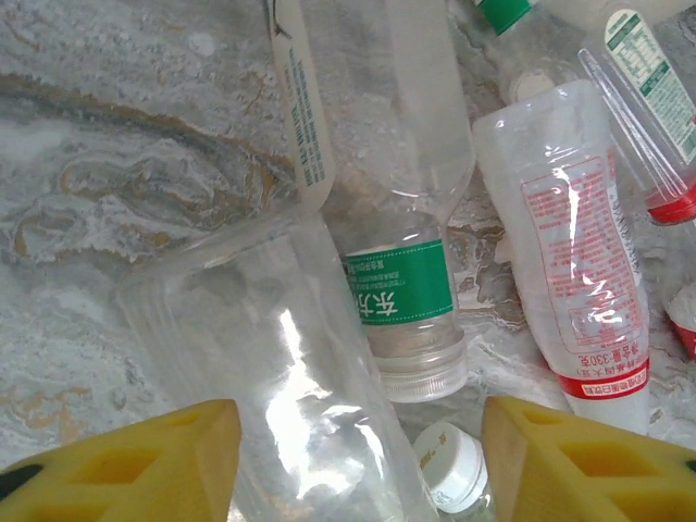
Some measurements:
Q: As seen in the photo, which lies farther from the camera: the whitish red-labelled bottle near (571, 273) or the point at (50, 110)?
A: the whitish red-labelled bottle near (571, 273)
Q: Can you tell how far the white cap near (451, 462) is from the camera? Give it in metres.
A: 0.160 metres
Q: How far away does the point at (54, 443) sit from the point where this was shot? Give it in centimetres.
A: 15.0 centimetres
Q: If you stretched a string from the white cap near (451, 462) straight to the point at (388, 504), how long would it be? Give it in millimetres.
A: 54 millimetres
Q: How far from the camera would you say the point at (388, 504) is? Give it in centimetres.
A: 19.5 centimetres
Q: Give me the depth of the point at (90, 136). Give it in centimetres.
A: 16.1 centimetres
